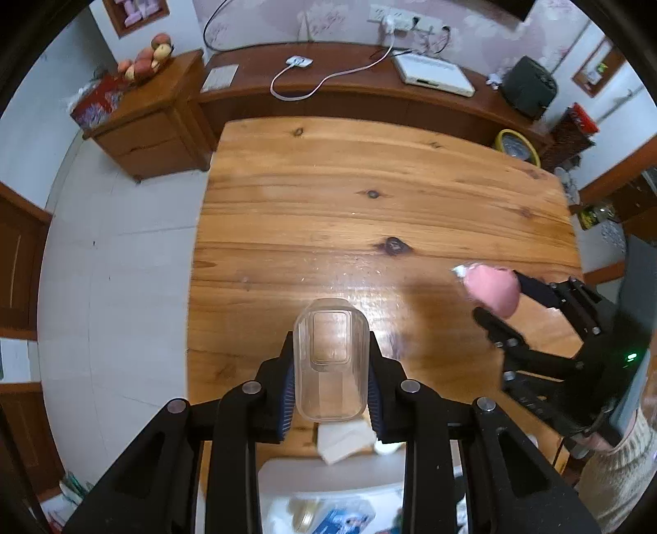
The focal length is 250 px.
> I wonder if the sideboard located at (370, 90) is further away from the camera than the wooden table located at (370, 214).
yep
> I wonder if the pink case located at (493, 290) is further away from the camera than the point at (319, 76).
nope
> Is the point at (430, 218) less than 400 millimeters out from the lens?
yep
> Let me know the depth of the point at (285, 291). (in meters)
0.260 meters.
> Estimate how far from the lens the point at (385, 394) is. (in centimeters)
Looks like 7.6 centimeters.
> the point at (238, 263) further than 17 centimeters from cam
yep
